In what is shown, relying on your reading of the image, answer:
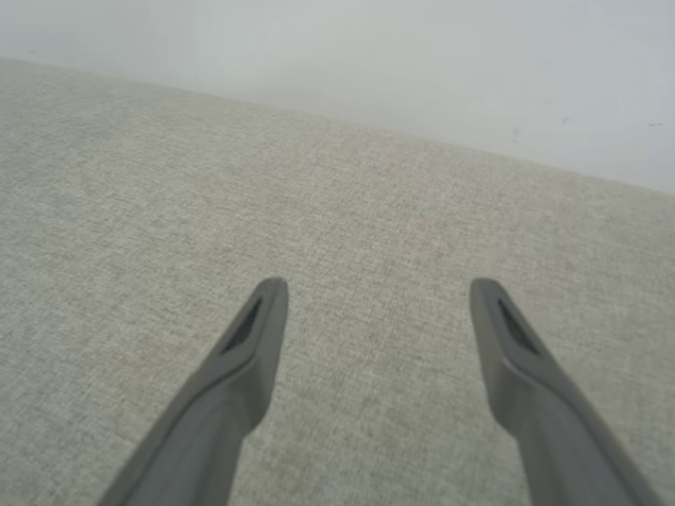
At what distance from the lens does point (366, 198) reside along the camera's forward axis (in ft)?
0.75

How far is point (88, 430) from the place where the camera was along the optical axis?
0.14 m

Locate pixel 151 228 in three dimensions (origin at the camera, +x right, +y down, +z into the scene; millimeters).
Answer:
(-81, -11, 208)

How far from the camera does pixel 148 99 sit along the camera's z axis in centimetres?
33.3

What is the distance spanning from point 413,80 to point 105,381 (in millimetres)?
381

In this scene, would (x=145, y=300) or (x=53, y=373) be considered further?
(x=145, y=300)

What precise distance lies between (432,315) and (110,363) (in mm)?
110

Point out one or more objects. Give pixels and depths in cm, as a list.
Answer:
- plain pale wall (432,25): 39.9 cm

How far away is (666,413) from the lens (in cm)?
13.4

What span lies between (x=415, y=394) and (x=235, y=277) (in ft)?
0.28

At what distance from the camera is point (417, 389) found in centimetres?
14.3

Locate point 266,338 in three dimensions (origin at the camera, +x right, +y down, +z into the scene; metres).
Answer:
(-0.014, 0.017, 0.091)

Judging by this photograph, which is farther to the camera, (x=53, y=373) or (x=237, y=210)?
(x=237, y=210)

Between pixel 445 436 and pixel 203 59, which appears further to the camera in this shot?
pixel 203 59

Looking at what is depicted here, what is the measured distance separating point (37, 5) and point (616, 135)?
2.222 ft

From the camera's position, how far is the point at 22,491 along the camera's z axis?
0.12 m

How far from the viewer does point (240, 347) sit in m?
0.09

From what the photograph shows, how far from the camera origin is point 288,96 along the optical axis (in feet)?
1.66
